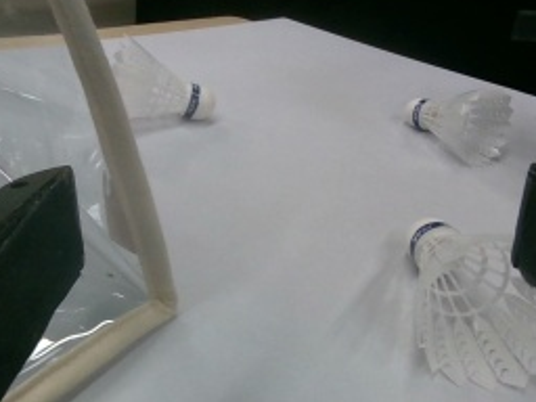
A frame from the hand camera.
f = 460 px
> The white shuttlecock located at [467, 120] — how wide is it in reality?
4.7 centimetres.
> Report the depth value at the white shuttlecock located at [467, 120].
33.7 centimetres.
